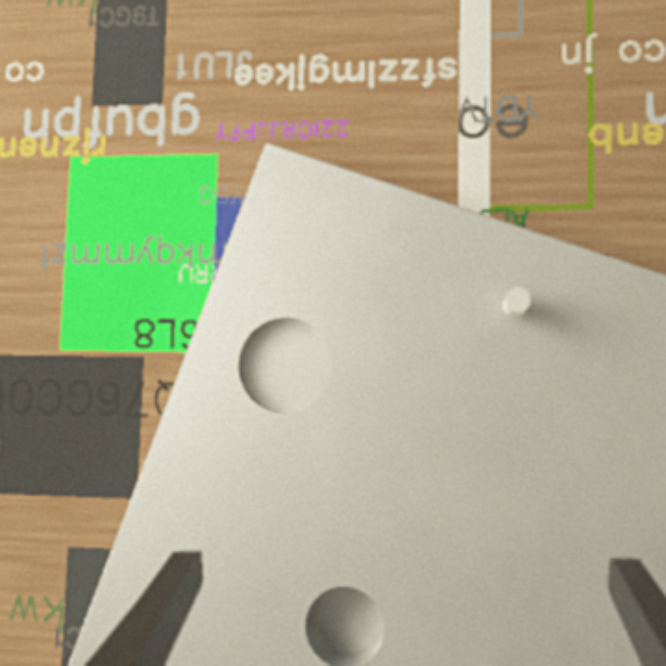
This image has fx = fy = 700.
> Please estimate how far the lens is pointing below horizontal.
78 degrees.
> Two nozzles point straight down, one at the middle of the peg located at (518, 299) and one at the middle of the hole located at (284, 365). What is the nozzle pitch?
6.7 cm.
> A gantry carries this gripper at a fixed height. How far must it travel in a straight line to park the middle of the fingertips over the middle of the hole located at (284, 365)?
5.7 cm.
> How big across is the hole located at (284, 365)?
2.7 cm.
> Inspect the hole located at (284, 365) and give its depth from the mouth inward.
0.4 cm.
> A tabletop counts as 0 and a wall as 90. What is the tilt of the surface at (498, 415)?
0 degrees.
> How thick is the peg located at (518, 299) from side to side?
0.6 cm.
